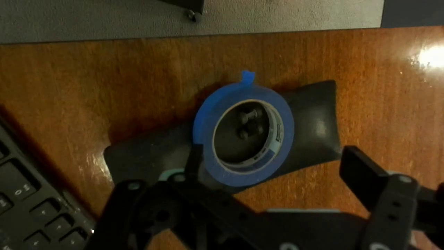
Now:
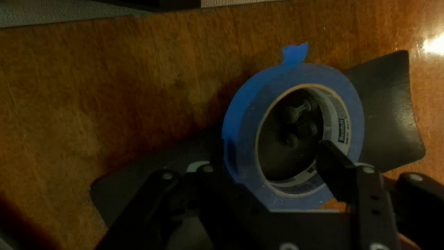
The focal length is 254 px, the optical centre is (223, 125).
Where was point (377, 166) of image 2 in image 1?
[304, 159]
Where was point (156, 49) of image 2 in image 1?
[154, 62]
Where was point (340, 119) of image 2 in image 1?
[278, 124]
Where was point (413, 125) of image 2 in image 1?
[335, 133]
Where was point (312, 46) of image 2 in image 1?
[269, 68]
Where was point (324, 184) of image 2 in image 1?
[260, 167]
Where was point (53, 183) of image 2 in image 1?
[77, 146]
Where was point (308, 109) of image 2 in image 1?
[256, 115]
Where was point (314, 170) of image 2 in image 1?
[258, 158]
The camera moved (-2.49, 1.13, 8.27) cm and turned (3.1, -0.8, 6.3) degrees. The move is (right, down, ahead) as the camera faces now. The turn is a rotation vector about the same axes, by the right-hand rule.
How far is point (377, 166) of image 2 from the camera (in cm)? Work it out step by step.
Match in image 1: (304, 159)
Lens distortion: small
With the camera's turn undone = (304, 159) rotated by (-3.1, 0.8, -6.3) degrees = (313, 164)
Parallax in x = 313 - 377 = -64 px
Pixels from centre = 313 - 223 = 90 px
Depth = (focal length × move right - pixels from centre × move ahead) / parallax = (254 × (-2.49) - 90 × 8.27) / (-64) = (-632.46 - 744.3) / (-64) = -1376.76 / (-64) = 21.5 cm
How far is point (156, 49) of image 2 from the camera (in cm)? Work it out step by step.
Match in image 1: (154, 62)
Lens distortion: small
With the camera's turn undone = (154, 62) rotated by (-3.1, 0.8, -6.3) degrees = (153, 84)
Parallax in y = 84 - 49 = 35 px
Pixels from centre = 84 - 125 = -41 px
Depth = (focal length × move down - pixels from centre × move ahead) / parallax = (254 × 1.13 - (-41) × 8.27) / 35 = (287.02 - (-339.07)) / 35 = 626.09 / 35 = 17.9 cm
